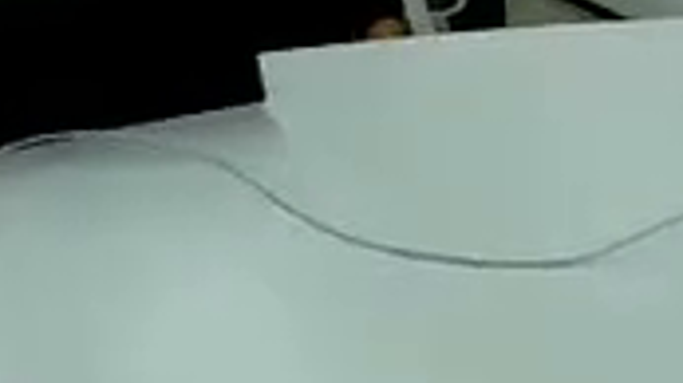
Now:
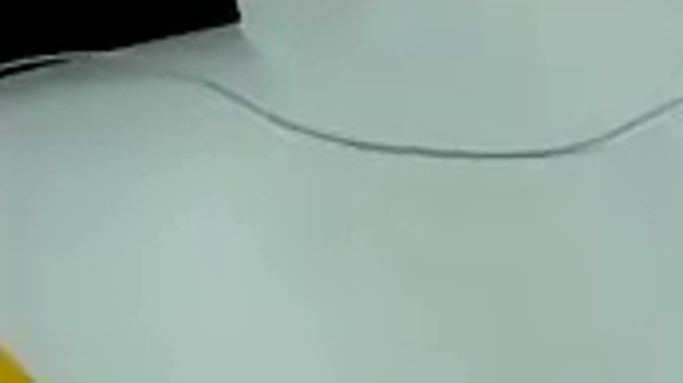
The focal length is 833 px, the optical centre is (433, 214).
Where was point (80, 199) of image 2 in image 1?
[108, 288]
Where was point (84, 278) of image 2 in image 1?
[113, 373]
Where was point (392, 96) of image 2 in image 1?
[409, 193]
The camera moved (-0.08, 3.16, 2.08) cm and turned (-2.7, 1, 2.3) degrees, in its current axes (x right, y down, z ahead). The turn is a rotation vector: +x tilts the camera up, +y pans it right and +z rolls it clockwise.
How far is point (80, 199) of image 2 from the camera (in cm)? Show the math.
Same point in image 1: (108, 288)
Lens distortion: too large to triangulate
Depth ≈ 36.0 cm
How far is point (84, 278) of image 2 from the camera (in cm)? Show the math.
Same point in image 1: (113, 373)
Lens distortion: too large to triangulate
Depth ≈ 30.5 cm
